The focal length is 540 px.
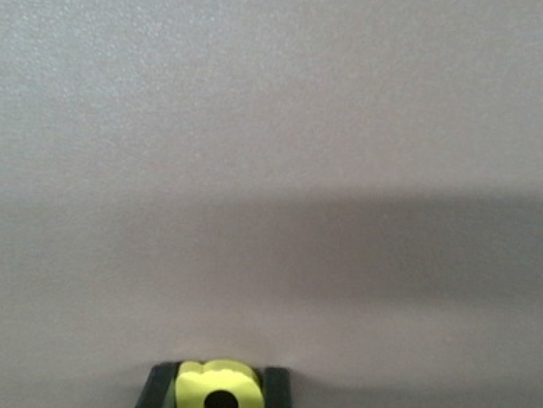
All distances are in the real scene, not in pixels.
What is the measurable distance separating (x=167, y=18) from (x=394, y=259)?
0.300 ft

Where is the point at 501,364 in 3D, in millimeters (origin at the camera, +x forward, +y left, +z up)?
(154, -65, -46)

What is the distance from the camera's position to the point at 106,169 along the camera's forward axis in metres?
0.152

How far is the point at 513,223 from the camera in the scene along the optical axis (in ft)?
0.488

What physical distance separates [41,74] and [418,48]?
104mm

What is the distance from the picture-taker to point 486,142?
0.480 feet

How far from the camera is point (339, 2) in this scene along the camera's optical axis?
14.4cm

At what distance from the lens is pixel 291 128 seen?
14.8 cm

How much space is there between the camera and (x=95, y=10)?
0.147 m

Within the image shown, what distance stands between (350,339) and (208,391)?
1.68 inches

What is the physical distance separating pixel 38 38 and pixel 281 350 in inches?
4.42

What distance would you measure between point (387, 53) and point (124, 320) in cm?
10.6

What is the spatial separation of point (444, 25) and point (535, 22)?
2.3 cm

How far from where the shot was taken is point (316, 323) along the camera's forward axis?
15.5 centimetres

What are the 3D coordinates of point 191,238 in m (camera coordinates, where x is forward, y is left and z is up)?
(0.154, 0.023, -0.010)

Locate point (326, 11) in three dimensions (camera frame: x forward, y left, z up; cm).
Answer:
(14.4, -1.5, 5.1)

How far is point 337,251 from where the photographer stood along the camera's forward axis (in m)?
0.152

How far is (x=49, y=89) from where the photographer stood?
150mm
